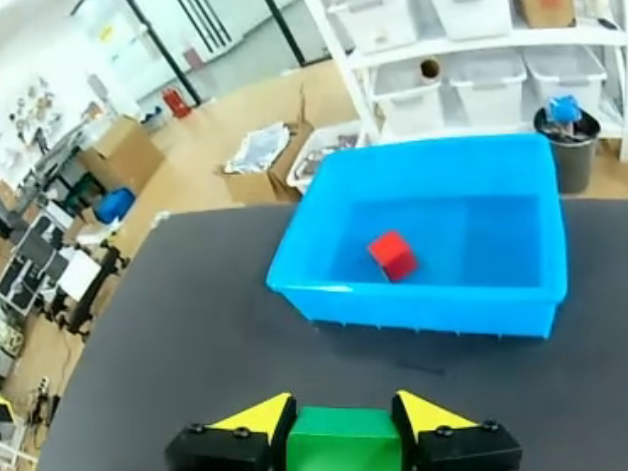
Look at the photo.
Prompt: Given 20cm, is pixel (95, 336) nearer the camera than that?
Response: No

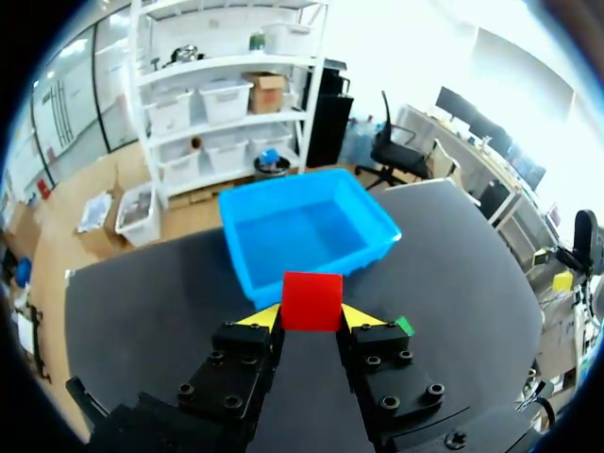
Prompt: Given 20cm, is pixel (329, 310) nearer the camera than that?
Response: Yes

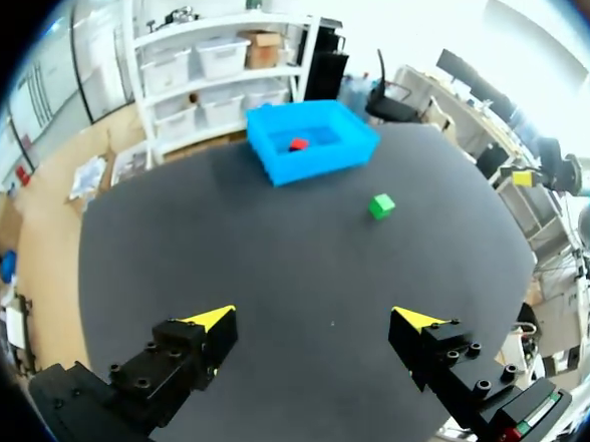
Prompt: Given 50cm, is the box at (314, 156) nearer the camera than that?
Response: Yes

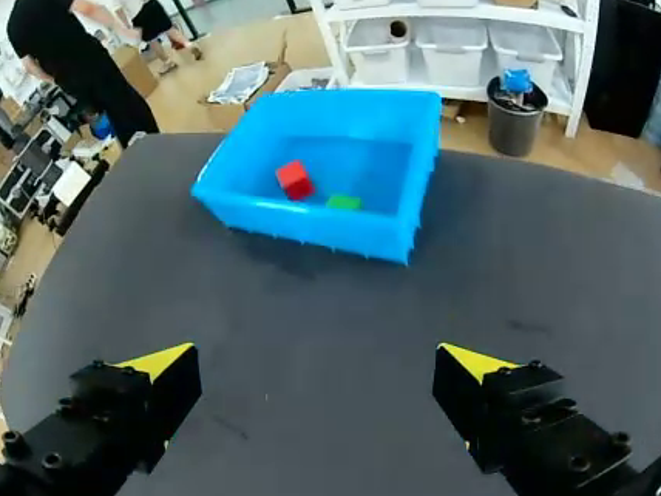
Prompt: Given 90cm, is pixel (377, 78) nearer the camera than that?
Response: No

